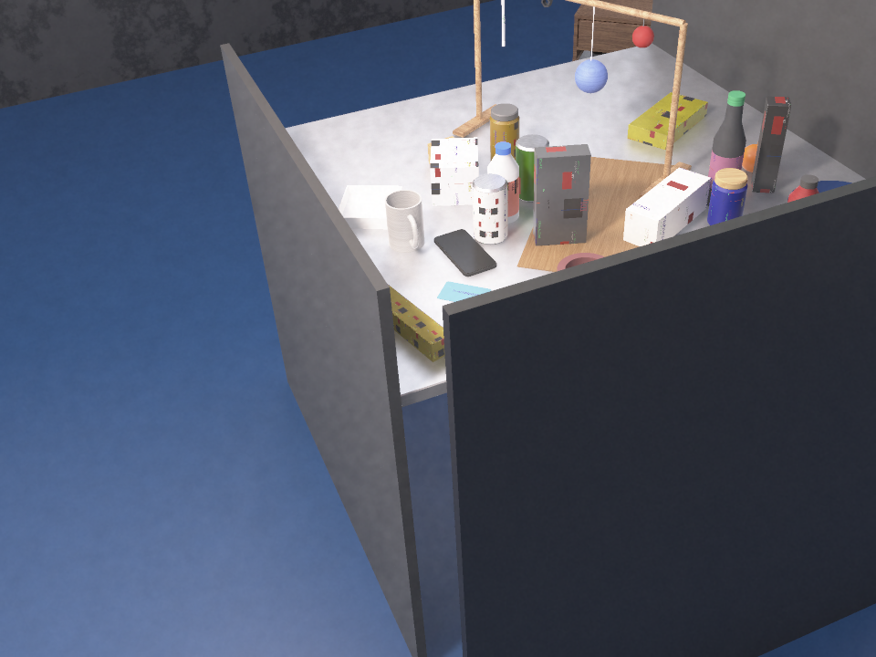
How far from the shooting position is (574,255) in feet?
5.738

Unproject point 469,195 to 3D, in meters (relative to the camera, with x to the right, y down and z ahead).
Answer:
(0.064, -0.268, 1.934)

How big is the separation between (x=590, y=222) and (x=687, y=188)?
19.2 centimetres

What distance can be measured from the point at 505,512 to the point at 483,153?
39.15 inches

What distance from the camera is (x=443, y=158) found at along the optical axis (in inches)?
75.74

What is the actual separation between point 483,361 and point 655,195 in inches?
31.16

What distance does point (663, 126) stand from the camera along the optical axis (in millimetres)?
2093

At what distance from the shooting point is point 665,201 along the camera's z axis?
5.871ft

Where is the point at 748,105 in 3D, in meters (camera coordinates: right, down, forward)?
(0.721, -0.518, 2.226)

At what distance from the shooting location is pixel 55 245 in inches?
130.96

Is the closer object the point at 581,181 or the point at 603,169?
the point at 581,181

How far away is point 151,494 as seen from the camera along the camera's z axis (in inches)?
95.03

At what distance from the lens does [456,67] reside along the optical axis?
4300mm

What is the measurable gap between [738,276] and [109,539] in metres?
1.684

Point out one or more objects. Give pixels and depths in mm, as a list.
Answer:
- tray (366, 205): 1961 mm
- bottle (729, 139): 1798 mm

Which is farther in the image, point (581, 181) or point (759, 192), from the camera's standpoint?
point (759, 192)

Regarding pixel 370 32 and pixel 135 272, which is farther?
pixel 370 32

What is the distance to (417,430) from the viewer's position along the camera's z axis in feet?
8.341
